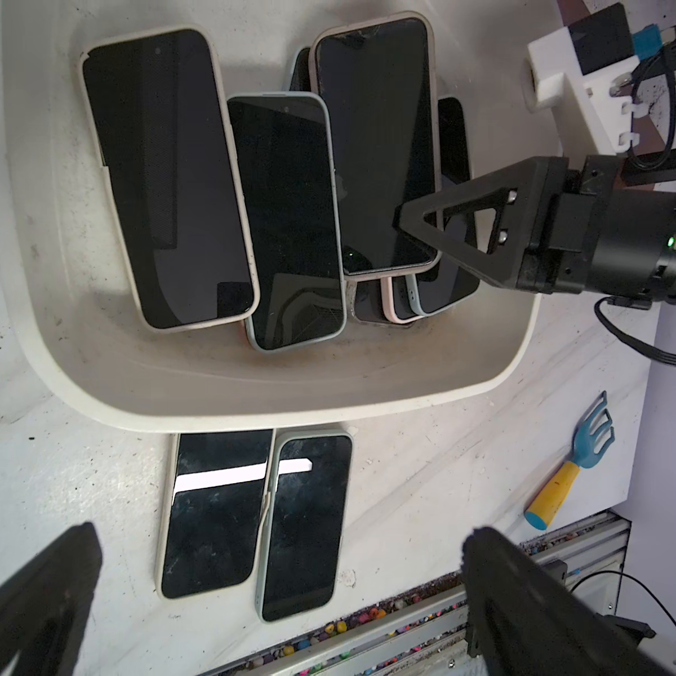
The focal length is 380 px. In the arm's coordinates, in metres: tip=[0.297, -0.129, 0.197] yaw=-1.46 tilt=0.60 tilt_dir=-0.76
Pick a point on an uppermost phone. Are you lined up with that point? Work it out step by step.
Uppermost phone: pixel (372, 59)
Where the gripper would land if lowered straight down: (190, 425)
Gap right in the picture ≈ 0.127 m
Gap up in the picture ≈ 0.198 m
Picture right, in the arm's axes = (cos(yaw), sin(yaw)) = (cos(-1.46), sin(-1.46)) = (0.111, -0.994)
Picture up, in the arm's axes = (-sin(yaw), cos(yaw)) = (0.994, 0.111)
Move = gap right × picture right + gap up × picture up = 0.127 × (0.111, -0.994) + 0.198 × (0.994, 0.111) = (0.211, -0.104) m
Target = tip + move = (0.297, -0.129) + (0.211, -0.104) = (0.508, -0.233) m
Length of the move = √(0.211² + (-0.104)²) = 0.235 m
Lined up (within 0.02 m)? 0.235 ≥ 0.02, so no
